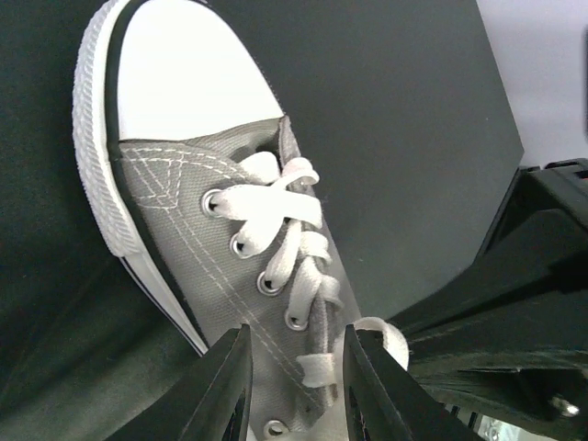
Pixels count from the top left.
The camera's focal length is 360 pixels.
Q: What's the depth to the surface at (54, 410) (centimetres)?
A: 11
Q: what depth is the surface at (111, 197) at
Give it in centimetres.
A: 11
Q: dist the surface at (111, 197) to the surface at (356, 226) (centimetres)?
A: 16
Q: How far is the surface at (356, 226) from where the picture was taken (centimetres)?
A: 23
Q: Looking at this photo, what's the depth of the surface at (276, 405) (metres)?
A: 0.12
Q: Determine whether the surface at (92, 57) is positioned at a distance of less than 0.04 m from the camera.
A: No
